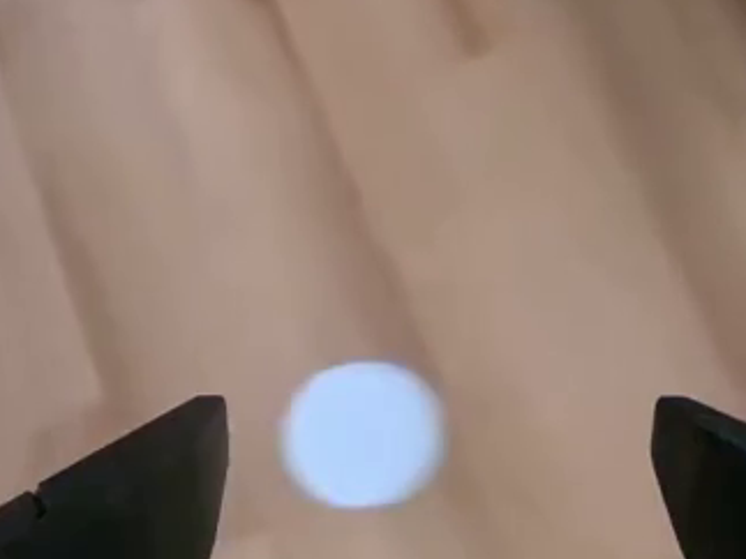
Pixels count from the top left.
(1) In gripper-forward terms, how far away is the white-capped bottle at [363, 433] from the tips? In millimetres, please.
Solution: 100
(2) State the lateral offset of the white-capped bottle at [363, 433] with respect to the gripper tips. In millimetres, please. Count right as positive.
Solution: -15
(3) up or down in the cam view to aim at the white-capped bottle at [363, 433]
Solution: down
